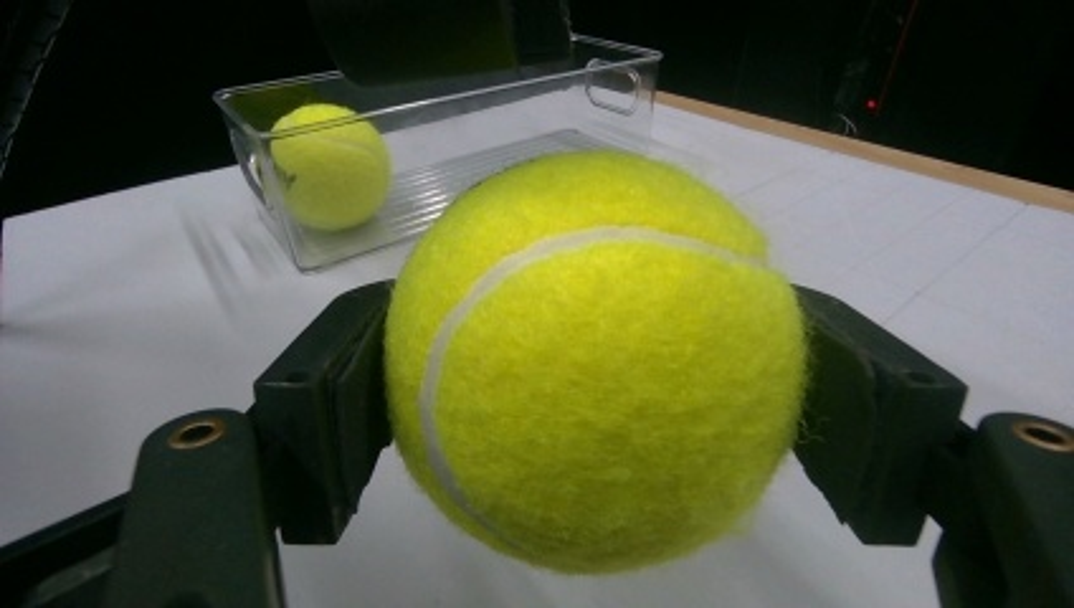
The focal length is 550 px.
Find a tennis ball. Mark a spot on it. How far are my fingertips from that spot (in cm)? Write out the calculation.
Where the fingertips would meet: at (579, 335), depth ≈ 11.2 cm
Tennis ball: at (593, 335), depth ≈ 5.6 cm
Ahead = object depth - fingertip depth = 5.6 - 11.2 = -5.6 cm
Right of the fingertips ≈ -0.3 cm
Down from the fingertips ≈ -0.3 cm
Total distance = √(ahead² + right² + down²) = √((-5.6)² + (-0.3)² + (-0.3)²) = 5.6 cm
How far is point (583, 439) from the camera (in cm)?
5.7
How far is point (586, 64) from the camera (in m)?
0.39
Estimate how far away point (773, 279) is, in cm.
6.5
